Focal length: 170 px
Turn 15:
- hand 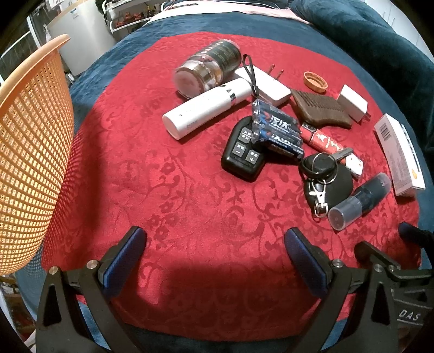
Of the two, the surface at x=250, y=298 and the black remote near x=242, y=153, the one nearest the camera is the surface at x=250, y=298.
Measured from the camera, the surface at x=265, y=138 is 108mm away.
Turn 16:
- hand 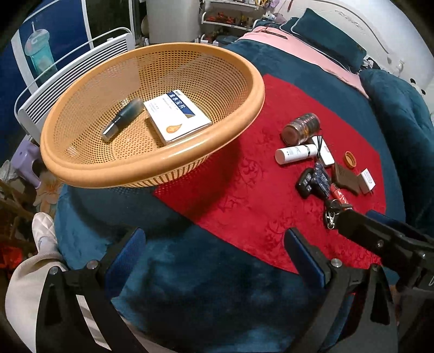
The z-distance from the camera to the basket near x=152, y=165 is 89mm.
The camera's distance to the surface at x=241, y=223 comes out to 189mm.
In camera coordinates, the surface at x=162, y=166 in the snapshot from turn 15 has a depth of 122mm.
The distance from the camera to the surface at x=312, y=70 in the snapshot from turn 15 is 205mm.
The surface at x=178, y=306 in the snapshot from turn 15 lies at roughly 80mm from the camera.
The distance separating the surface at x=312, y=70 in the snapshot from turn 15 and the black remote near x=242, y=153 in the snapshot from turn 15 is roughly 244mm.
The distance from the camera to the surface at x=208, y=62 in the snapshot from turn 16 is 216mm.
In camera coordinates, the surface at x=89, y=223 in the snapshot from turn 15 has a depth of 98mm.
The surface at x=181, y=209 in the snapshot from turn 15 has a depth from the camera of 109mm.
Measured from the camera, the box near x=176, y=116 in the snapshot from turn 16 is 201mm away.
